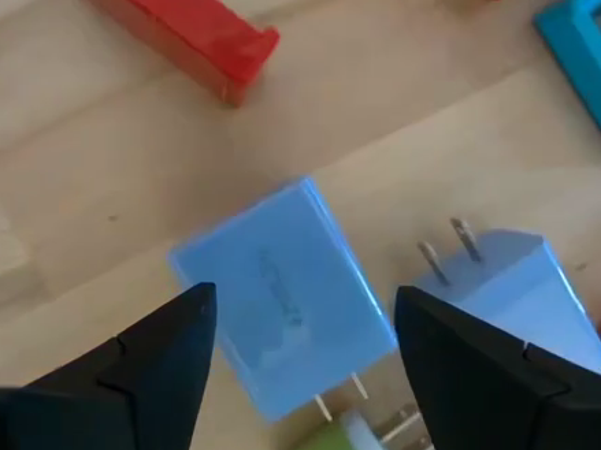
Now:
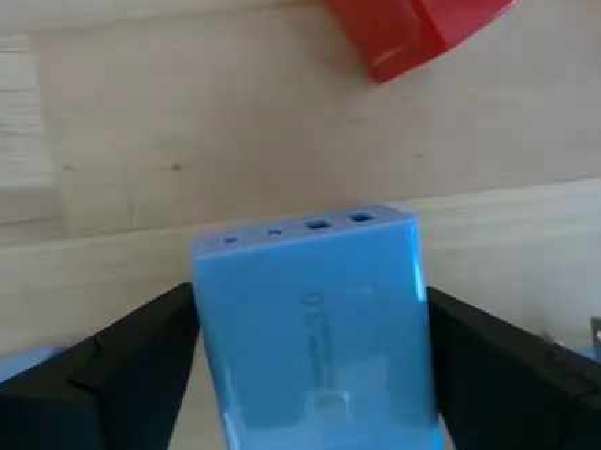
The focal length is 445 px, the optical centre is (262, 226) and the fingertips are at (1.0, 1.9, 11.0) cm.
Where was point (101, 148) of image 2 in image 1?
[56, 223]
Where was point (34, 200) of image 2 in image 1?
[20, 276]
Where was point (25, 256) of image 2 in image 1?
[27, 320]
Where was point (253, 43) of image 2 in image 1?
[140, 110]
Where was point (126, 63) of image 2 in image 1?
[53, 157]
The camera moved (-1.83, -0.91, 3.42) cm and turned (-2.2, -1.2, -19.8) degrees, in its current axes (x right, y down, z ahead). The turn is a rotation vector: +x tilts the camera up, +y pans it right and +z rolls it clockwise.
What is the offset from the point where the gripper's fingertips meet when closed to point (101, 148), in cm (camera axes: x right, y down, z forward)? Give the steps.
In image 1: (56, 223)
Lens distortion: small
Corrected for the turn = (56, 223) rotated by (2.2, 1.2, 19.8) degrees = (82, 139)
Shift in x = 82 - 101 = -19 px
Pixels from centre = 82 - 262 = -180 px
Depth = (focal length * move right - pixels from centre * move ahead) / shift = (445 * (-1.83) - (-180) * 3.42) / (-19) = (-814.35 - (-615.6)) / (-19) = -198.75 / (-19) = 10.5 cm
Right of the camera = (x - centre x) * depth / focal length = (101 - 262) * 10.5 / 445 = -3.8 cm
Down from the camera = (y - centre y) * depth / focal length = (148 - 226) * 10.5 / 445 = -1.8 cm
From the fingertips = (right, down, depth) - fingertips = (-3.8, -1.8, 10.5) - (1.0, 1.9, 11.0) = (-4.8, -3.7, -0.5) cm
Between the fingers? no
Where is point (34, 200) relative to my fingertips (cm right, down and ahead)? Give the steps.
In image 1: (20, 276)
Lens distortion: small
Corrected for the turn = (20, 276) rotated by (2.2, 1.2, 19.8) degrees = (32, 176)
Shift in y = 176 - 200 = -24 px
Pixels from centre = 176 - 226 = -50 px
Depth = (focal length * move down - pixels from centre * move ahead) / shift = (445 * (-0.91) - (-50) * 3.42) / (-24) = (-404.95 - (-171)) / (-24) = -233.95 / (-24) = 9.7 cm
Right of the camera = (x - centre x) * depth / focal length = (34 - 262) * 9.7 / 445 = -5.0 cm
Down from the camera = (y - centre y) * depth / focal length = (200 - 226) * 9.7 / 445 = -0.6 cm
From the fingertips = (right, down, depth) - fingertips = (-5.0, -0.6, 9.7) - (1.0, 1.9, 11.0) = (-6.0, -2.5, -1.3) cm
Between the fingers? no
